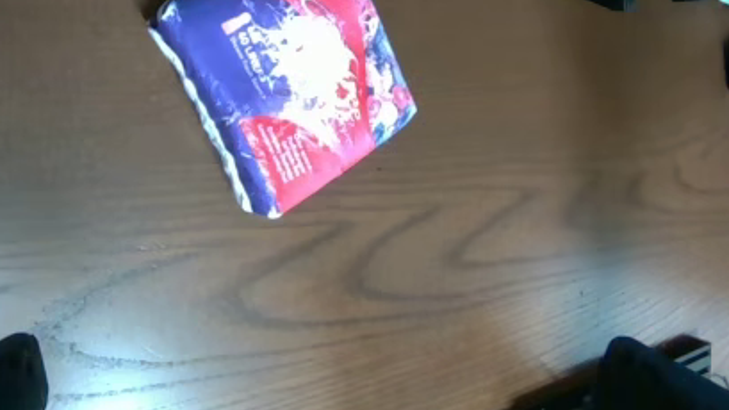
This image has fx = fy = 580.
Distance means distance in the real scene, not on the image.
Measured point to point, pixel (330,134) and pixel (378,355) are 203 millimetres apart.
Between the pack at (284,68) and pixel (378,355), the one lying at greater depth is pixel (378,355).
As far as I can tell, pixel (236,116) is 312 millimetres from the camera.
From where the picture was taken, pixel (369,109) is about 351 millimetres away.
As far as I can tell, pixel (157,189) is 348 millimetres from the camera.
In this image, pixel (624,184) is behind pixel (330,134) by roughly 261 millimetres.
